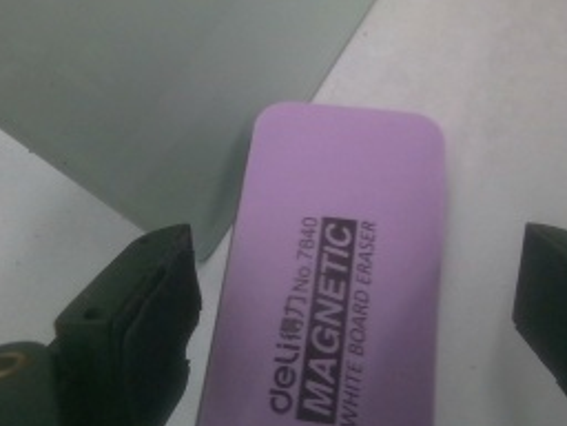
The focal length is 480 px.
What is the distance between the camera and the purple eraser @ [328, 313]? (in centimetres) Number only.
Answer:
10.7
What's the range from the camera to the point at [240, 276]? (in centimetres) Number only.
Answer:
9.6
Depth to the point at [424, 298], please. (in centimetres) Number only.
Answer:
11.0
